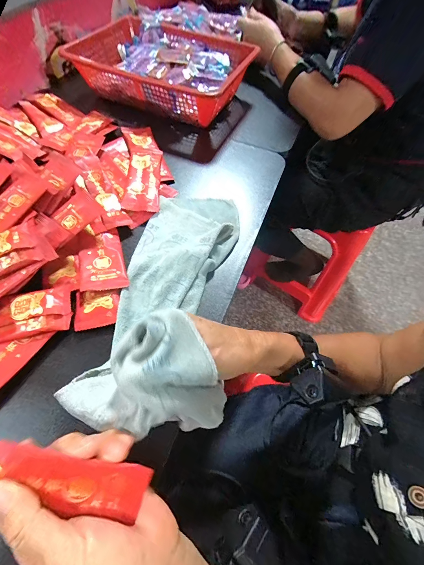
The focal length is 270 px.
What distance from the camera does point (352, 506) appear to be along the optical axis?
0.888 ft

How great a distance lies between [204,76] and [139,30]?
0.643 feet

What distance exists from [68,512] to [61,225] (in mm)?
265

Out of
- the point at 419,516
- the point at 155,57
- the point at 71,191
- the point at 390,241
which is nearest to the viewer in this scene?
the point at 419,516

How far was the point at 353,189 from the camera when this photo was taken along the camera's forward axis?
672 millimetres

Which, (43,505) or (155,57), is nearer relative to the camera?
(43,505)

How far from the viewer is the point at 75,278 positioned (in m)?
0.294

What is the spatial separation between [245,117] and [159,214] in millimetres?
297

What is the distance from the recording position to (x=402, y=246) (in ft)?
4.518

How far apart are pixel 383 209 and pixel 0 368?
33.17 inches

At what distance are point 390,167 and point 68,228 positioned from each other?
2.197 feet

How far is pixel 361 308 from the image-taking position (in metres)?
1.153

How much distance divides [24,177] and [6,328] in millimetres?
186

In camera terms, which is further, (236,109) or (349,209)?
(349,209)

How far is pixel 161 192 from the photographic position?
385 millimetres

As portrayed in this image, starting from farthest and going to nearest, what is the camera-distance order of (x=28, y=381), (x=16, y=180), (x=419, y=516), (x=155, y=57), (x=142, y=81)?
1. (x=155, y=57)
2. (x=142, y=81)
3. (x=16, y=180)
4. (x=28, y=381)
5. (x=419, y=516)

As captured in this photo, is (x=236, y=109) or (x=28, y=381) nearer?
(x=28, y=381)

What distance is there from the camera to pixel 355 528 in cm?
26.2

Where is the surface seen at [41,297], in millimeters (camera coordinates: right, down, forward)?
(-173, 16, 270)

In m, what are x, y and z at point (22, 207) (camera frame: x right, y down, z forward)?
(-0.211, -0.084, 0.296)

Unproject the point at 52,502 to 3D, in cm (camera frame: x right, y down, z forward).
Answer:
(-10.0, 13.7, 16.5)

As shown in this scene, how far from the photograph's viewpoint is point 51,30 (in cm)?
49.1

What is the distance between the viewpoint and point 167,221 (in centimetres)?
35.8
